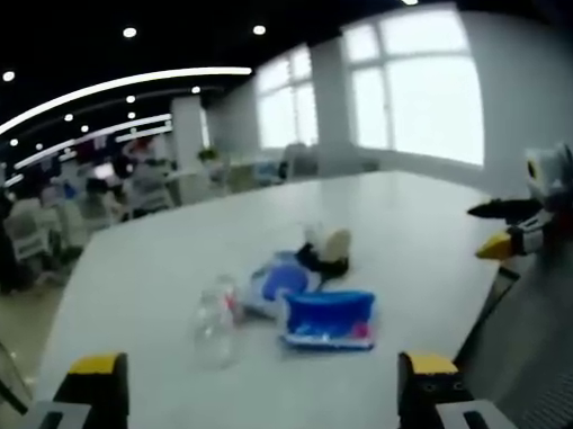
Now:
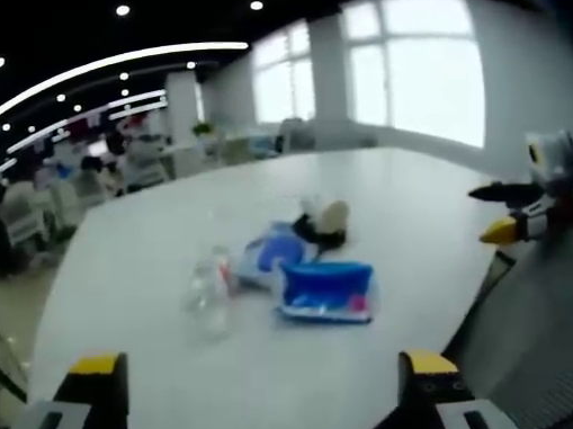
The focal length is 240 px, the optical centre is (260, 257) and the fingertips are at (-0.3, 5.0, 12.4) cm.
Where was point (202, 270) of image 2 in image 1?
[207, 299]
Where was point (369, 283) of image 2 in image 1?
[372, 310]
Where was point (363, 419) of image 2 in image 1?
out of view
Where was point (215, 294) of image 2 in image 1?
[220, 323]
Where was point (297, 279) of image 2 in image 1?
[301, 308]
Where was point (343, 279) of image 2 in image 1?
[346, 308]
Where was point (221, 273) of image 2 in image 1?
[226, 302]
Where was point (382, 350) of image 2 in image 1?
[384, 375]
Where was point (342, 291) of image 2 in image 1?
[345, 319]
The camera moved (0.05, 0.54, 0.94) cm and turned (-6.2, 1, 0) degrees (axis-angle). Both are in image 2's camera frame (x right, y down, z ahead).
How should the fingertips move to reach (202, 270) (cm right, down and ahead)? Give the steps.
Match in image 1: (207, 299)
Lens distortion: small
Corrected for the turn = (207, 299) rotated by (6.2, -1, 0) degrees = (203, 273)
Parallax in y = 273 - 270 = 3 px, too small to triangulate
Estimated depth ≈ 32.8 cm
Right of the camera ≈ -8.1 cm
Down from the camera ≈ 1.9 cm
Offset = (right, down, depth) - fingertips = (-8.1, 1.9, 32.8) - (-0.3, 5.0, 12.4) = (-7.8, -3.1, 20.4) cm
If I closed now, would that point be between the fingertips? no
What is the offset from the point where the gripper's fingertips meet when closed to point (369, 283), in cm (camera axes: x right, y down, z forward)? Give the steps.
Match in image 1: (372, 310)
Lens distortion: too large to triangulate
Estimated depth ≈ 30.1 cm
Right of the camera ≈ 14.9 cm
Down from the camera ≈ 3.5 cm
Offset = (right, down, depth) - fingertips = (14.9, 3.5, 30.1) - (-0.3, 5.0, 12.4) = (15.2, -1.5, 17.7) cm
If I closed now, would that point be between the fingertips? no
